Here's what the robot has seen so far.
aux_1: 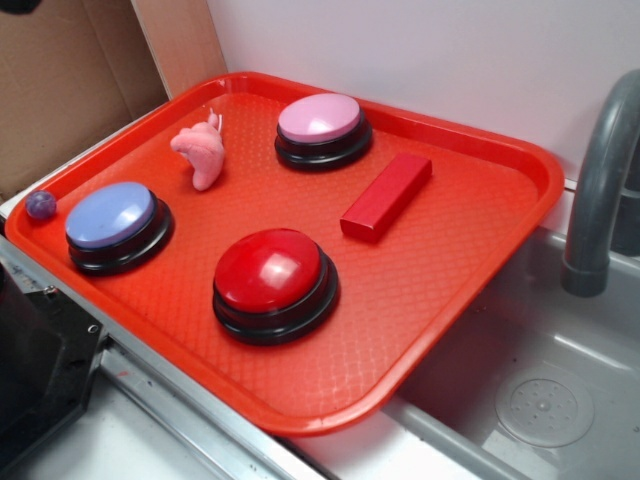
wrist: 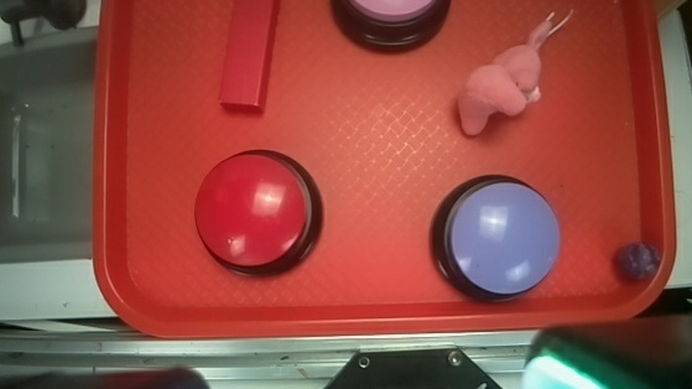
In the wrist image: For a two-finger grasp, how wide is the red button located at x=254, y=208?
8.0 centimeters.
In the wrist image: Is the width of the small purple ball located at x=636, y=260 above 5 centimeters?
No.
